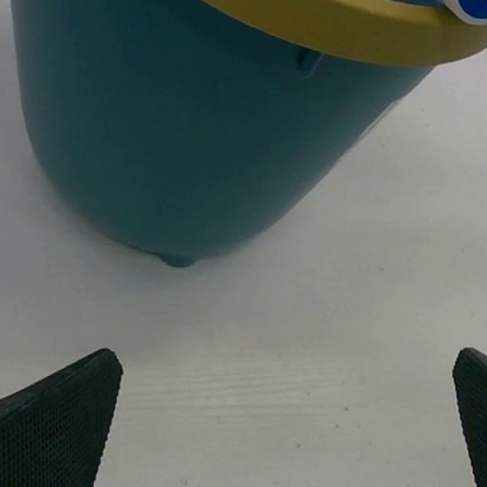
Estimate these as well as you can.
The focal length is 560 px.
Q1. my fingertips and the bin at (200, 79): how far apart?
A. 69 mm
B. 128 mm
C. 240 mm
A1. B. 128 mm

